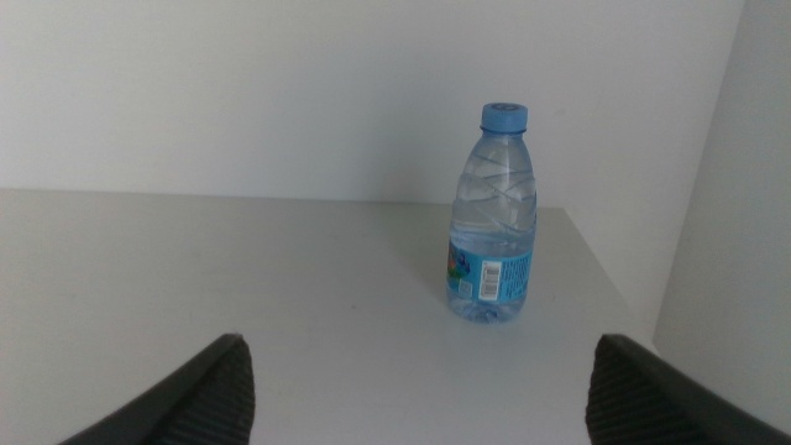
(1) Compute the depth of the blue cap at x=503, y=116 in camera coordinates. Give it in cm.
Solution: approximately 38.5 cm
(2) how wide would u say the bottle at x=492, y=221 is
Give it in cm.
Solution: approximately 6.3 cm
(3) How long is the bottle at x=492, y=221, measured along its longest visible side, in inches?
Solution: approximately 6.6 in
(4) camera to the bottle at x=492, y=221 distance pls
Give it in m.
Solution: approximately 0.410 m
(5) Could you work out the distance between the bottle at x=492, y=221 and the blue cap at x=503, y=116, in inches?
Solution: approximately 3.0 in
